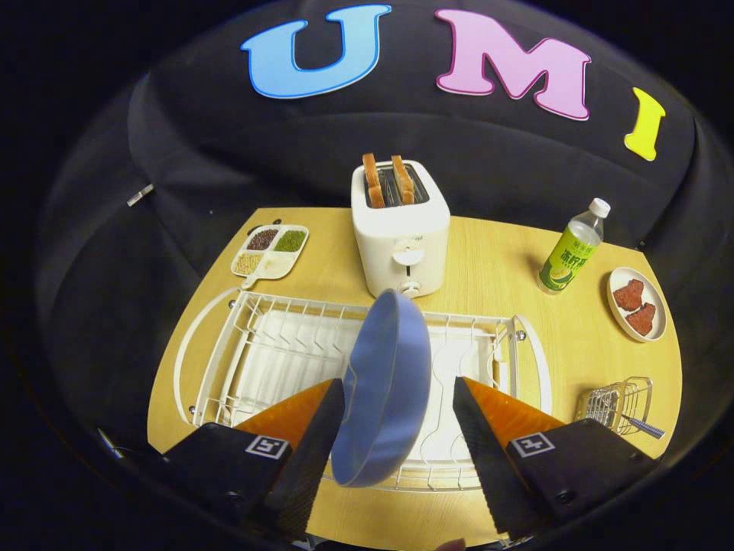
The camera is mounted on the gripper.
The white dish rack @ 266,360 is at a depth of 338 mm.
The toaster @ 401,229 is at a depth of 287 mm.
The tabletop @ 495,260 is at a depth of 442 mm.
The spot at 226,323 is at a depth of 309 mm.
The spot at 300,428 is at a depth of 85 mm.
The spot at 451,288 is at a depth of 410 mm.
